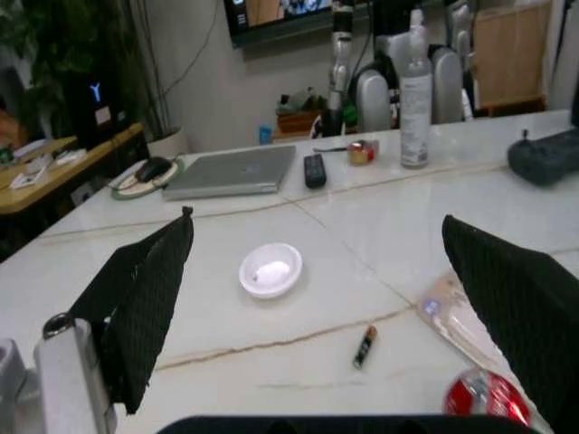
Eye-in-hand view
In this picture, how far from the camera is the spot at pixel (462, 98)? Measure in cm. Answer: roughly 86.4 cm
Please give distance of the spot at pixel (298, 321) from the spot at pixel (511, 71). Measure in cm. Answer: roughly 197.7 cm
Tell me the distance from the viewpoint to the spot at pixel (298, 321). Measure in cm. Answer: roughly 37.3 cm
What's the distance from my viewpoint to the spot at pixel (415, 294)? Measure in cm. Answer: roughly 36.5 cm
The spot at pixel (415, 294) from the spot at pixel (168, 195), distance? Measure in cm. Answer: roughly 58.2 cm
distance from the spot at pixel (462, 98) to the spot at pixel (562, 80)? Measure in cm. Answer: roughly 121.2 cm
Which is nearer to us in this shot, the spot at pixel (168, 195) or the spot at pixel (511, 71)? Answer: the spot at pixel (168, 195)
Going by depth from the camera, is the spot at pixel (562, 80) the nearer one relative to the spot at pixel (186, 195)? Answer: no
